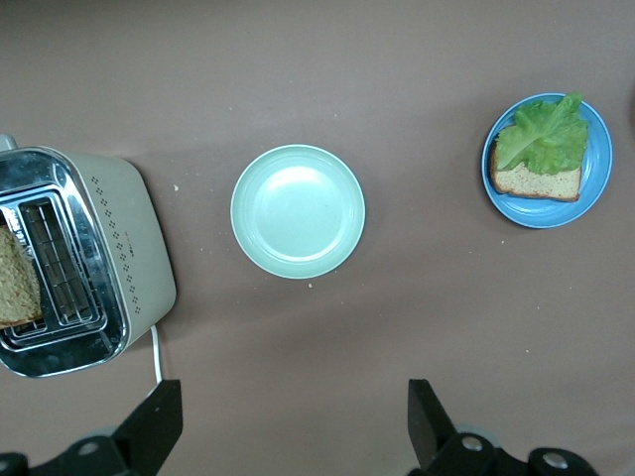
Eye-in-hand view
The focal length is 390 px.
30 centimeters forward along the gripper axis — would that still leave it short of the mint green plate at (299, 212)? Yes
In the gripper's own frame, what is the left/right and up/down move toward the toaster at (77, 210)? Left by 24.8 centimeters; up by 7.4 centimeters.
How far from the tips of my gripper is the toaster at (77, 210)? Roughly 35.9 centimeters.
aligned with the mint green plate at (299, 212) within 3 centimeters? No
